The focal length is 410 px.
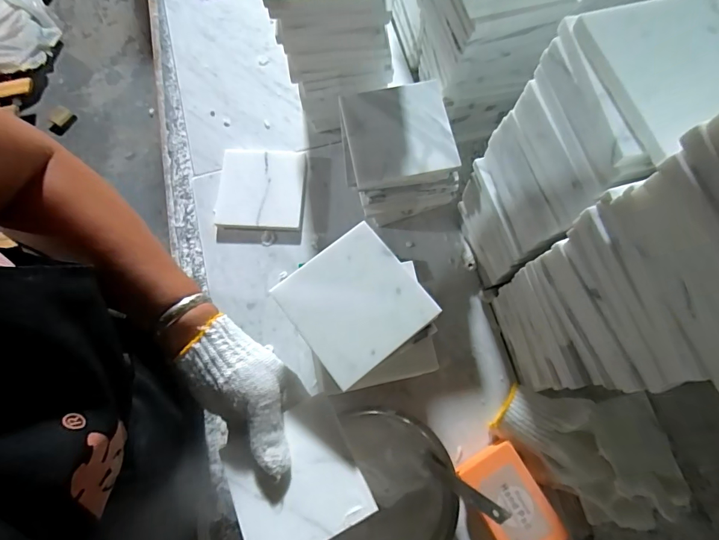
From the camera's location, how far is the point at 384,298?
13.08 inches

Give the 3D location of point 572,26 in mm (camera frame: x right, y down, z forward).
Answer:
(126, -144, 243)

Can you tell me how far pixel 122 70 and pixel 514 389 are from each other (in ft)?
5.62

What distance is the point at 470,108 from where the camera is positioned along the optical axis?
1.565ft

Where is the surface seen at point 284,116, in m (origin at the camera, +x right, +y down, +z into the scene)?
(-0.099, -0.204, 0.544)

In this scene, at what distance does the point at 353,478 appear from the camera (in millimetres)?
318

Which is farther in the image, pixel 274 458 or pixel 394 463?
pixel 394 463

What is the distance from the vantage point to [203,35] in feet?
1.91

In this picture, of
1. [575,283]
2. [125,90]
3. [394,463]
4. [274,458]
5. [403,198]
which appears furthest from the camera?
[125,90]

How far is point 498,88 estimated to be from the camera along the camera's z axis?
0.45 m

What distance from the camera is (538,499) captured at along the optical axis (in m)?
0.38

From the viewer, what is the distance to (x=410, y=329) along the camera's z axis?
32.4 centimetres

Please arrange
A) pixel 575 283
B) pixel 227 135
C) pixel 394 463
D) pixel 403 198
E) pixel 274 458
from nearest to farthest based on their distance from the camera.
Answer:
pixel 575 283, pixel 274 458, pixel 394 463, pixel 403 198, pixel 227 135

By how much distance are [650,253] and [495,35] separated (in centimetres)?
27.8

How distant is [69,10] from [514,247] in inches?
75.61

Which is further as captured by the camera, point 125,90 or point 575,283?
point 125,90

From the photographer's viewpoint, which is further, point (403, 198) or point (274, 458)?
point (403, 198)

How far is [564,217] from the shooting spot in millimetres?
283

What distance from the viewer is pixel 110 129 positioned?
4.754ft

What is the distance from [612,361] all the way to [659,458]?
225 mm

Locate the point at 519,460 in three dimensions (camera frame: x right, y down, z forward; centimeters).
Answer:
(15.1, 18.0, 38.9)

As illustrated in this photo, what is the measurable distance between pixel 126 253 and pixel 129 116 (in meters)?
1.48

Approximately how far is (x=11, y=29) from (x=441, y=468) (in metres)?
1.81
